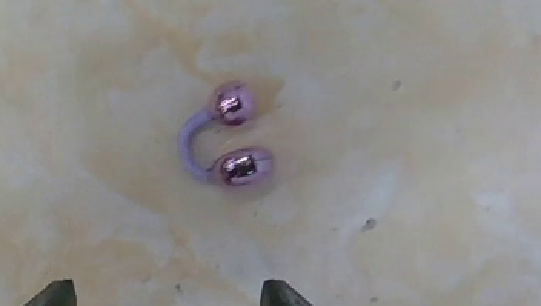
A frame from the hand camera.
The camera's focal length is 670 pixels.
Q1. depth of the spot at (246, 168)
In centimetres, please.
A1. Approx. 20.0 centimetres.

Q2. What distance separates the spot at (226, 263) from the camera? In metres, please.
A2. Approx. 0.204 metres.

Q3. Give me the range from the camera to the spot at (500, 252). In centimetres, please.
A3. Approx. 23.4 centimetres.

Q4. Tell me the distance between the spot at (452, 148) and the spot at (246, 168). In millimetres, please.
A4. Approx. 69 millimetres.

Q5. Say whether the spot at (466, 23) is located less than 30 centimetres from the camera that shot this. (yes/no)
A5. Yes.

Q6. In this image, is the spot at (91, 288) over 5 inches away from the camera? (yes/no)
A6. Yes.

